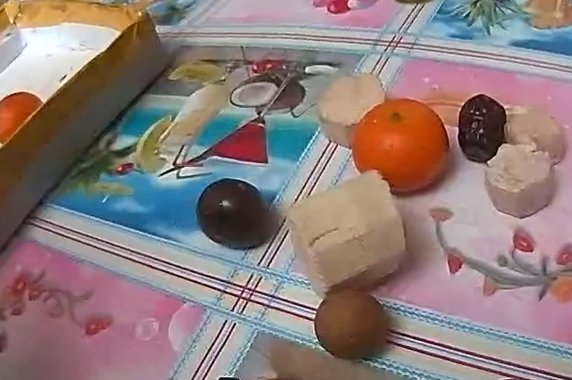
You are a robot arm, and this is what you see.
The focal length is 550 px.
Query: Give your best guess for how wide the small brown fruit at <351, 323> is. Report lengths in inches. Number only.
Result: 0.9
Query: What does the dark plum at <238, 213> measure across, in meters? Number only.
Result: 0.030
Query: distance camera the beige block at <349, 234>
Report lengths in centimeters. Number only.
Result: 15.8
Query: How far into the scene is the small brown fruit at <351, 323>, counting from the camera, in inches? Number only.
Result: 6.1
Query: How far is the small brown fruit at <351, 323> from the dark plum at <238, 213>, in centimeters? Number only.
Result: 6.2
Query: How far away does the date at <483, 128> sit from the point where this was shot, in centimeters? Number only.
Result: 19.9
